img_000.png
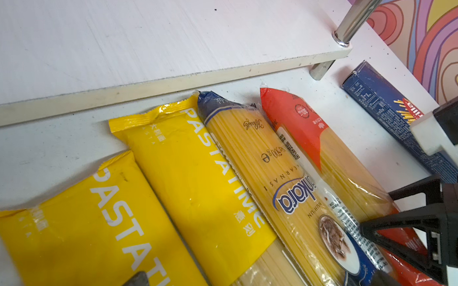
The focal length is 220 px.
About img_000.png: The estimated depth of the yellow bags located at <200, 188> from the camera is 0.187 m.
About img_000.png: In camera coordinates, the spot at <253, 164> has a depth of 0.203 m.
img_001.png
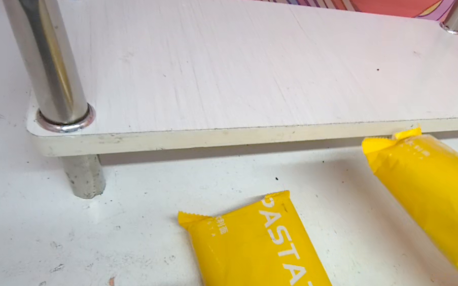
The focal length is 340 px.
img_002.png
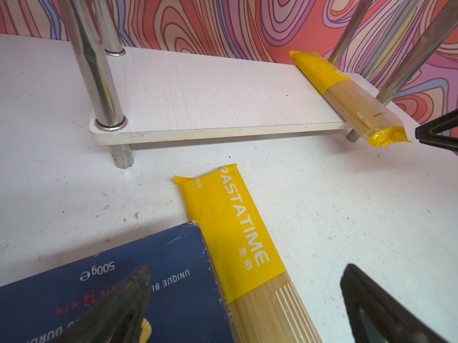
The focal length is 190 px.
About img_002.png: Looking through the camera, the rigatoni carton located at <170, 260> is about 0.146 m away.
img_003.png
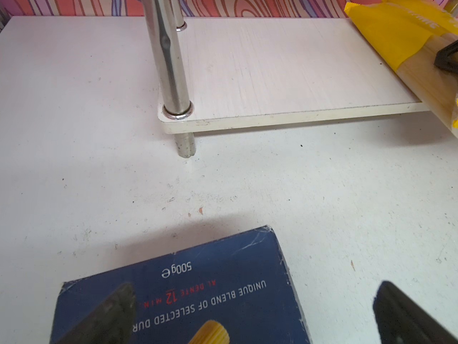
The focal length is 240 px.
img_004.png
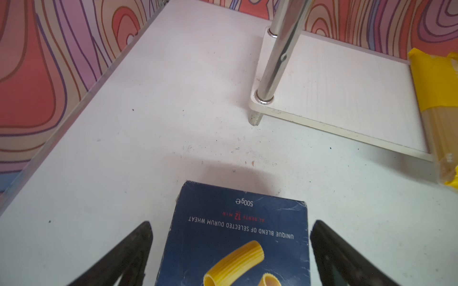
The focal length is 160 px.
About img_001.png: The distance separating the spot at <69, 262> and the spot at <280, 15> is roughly 0.303 m.
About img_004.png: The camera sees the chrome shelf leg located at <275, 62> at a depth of 0.189 m.
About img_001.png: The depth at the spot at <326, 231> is 0.275 m.
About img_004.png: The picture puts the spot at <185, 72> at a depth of 0.339 m.
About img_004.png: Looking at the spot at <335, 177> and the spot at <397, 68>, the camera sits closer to the spot at <335, 177>.
